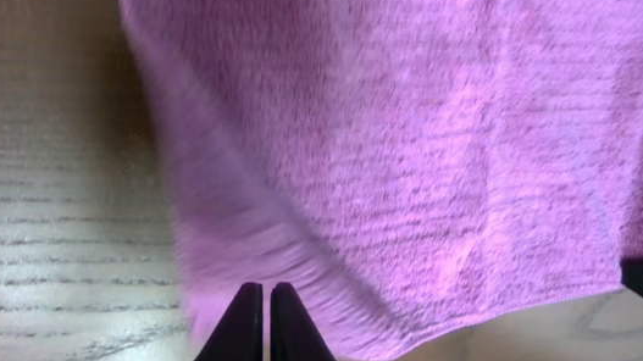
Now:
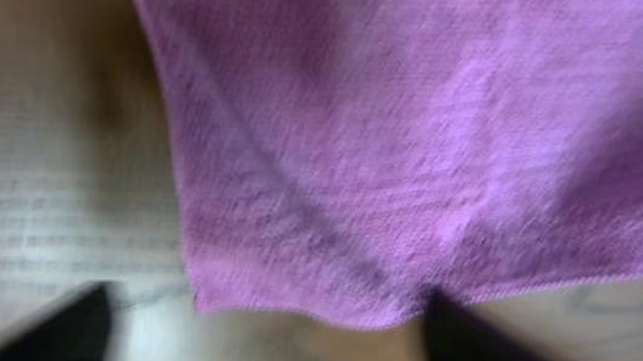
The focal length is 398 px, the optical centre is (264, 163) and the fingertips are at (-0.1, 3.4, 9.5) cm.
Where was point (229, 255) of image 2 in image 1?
[228, 288]
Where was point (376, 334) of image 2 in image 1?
out of view
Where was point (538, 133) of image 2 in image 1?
[532, 162]
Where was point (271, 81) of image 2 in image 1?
[261, 109]
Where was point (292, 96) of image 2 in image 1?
[284, 124]
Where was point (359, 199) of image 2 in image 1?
[353, 230]
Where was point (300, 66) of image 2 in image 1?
[290, 94]
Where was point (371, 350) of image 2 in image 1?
out of view
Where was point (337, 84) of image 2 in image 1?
[330, 111]
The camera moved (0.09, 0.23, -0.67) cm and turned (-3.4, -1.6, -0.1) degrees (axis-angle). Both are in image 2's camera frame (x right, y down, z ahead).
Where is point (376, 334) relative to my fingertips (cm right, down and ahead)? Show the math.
Same point in image 1: out of view, so can't triangulate
Estimated depth: about 19.5 cm
Right of the camera = (x - centre x) * depth / focal length = (376 - 264) * 19.5 / 398 = 5.5 cm
Down from the camera = (y - centre y) * depth / focal length = (334 - 163) * 19.5 / 398 = 8.4 cm
Offset = (right, down, depth) - fingertips = (5.5, 8.4, 19.5) - (-0.1, 3.4, 9.5) = (5.6, 5.0, 10.0) cm
Would closing now pinch that exact spot? no
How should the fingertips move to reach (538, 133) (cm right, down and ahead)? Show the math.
Same point in image 1: (532, 162)
Lens distortion: small
Corrected for the turn = (532, 162) rotated by (3.4, 1.6, 0.1) degrees = (549, 139)
Shift in x = 549 - 538 = 11 px
Pixels from centre = 549 - 264 = 285 px
Depth = (focal length * move right - pixels from centre * move ahead) / shift = (398 * 0.09 - 285 * (-0.67)) / 11 = (35.82 - (-190.95)) / 11 = 226.77 / 11 = 20.6 cm
Right of the camera: about 14.4 cm
Down from the camera: about -1.6 cm
Offset = (right, down, depth) - fingertips = (14.4, -1.6, 20.6) - (-0.1, 3.4, 9.5) = (14.5, -5.0, 11.1) cm
Would closing now pinch that exact spot? no
